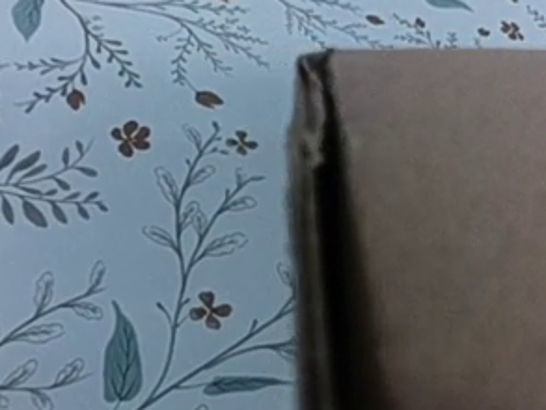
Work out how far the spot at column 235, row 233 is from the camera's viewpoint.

24 centimetres

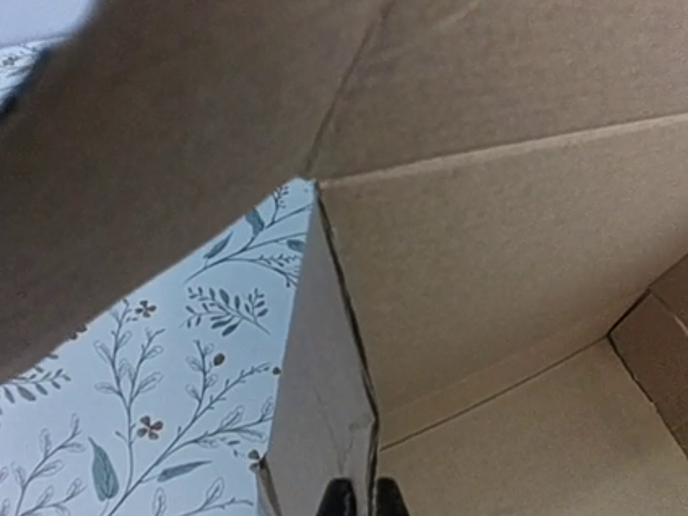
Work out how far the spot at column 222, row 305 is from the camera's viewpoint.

34 centimetres

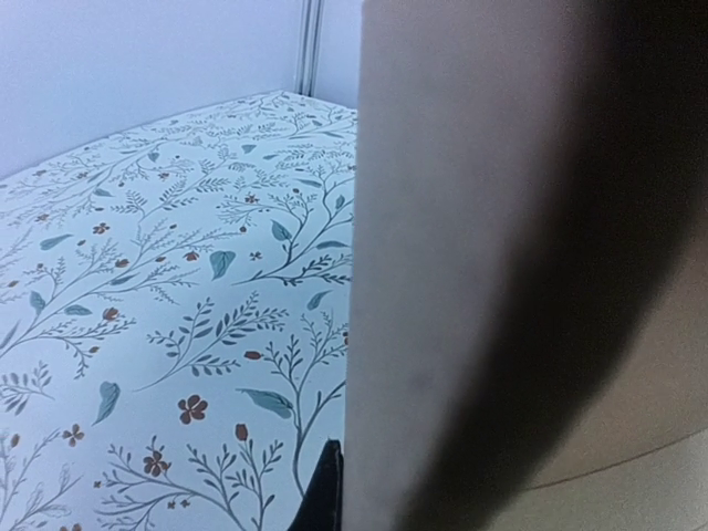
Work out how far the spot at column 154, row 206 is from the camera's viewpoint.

32 centimetres

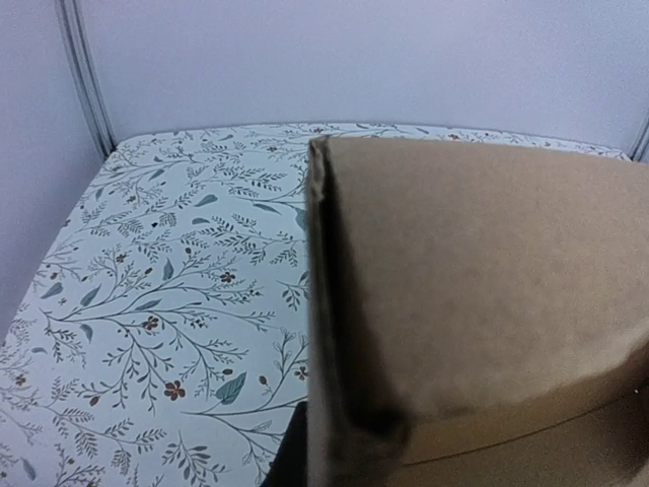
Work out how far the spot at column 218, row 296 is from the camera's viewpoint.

32 centimetres

